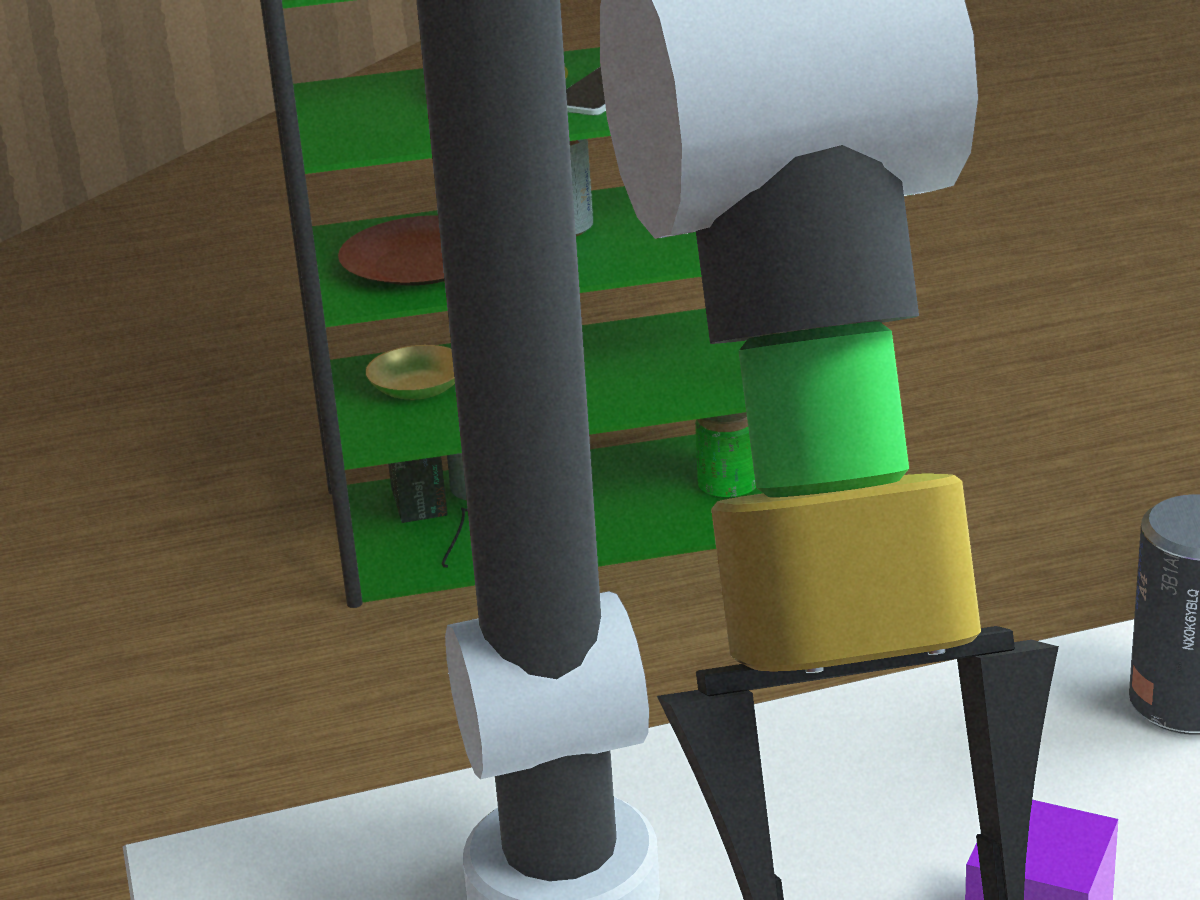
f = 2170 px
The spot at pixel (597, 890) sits 108cm from the camera.
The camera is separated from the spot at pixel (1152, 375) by 311cm.
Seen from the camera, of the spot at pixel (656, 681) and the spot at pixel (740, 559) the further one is the spot at pixel (656, 681).
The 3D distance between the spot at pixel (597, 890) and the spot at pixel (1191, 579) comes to 36cm.
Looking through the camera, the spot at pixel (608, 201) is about 279cm away.
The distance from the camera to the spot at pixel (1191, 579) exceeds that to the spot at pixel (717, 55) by 61cm.
